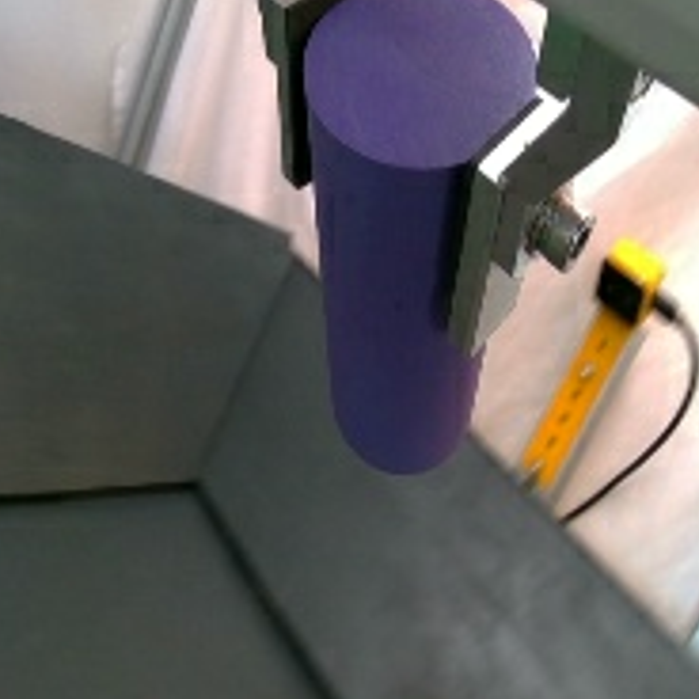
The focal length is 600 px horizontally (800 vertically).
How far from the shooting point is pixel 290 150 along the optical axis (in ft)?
0.49

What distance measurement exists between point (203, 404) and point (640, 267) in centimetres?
38.4

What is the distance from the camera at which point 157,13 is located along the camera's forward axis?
95.9 centimetres

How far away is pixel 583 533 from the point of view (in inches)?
21.73

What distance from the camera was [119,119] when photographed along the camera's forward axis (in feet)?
3.24

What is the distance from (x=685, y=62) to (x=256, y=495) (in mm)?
475

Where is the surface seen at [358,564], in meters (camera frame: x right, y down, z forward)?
(0.008, 0.128, 0.474)

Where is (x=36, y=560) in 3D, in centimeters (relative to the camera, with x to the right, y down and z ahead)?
(-20.3, 10.3, 38.4)

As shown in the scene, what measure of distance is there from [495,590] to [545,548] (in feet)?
0.16

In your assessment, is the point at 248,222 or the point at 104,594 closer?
the point at 104,594

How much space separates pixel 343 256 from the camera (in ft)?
0.47

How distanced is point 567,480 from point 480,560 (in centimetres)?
14.7

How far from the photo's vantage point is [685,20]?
6.7cm

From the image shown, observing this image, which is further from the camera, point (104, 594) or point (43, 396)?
point (43, 396)

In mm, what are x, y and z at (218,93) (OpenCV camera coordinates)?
(-200, -294, 907)

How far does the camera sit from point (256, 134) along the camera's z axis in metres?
0.86

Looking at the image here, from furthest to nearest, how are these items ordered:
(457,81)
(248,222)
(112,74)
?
(112,74), (248,222), (457,81)

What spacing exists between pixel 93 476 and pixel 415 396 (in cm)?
35.9

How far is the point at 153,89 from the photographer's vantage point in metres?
0.95

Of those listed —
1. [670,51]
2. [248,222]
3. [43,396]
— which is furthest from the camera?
[248,222]

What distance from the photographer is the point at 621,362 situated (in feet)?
1.76

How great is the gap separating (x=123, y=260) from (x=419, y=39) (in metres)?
0.41
